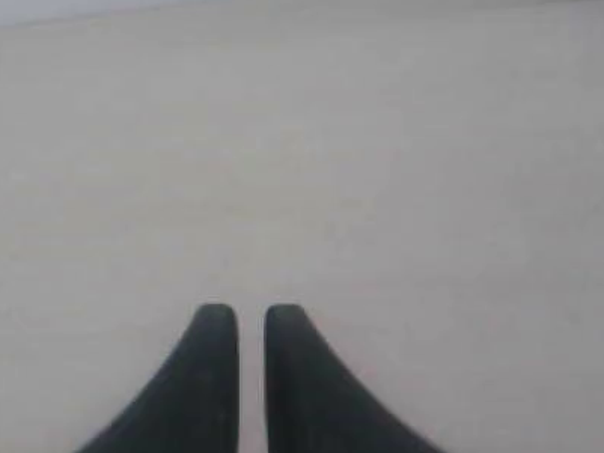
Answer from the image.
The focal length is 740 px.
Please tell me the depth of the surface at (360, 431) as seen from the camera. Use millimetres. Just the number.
80
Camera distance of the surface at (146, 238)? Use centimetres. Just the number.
41.6
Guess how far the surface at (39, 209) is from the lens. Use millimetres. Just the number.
448
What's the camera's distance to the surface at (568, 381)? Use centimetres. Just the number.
31.4
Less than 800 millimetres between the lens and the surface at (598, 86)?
yes
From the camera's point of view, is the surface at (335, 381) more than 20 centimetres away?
no
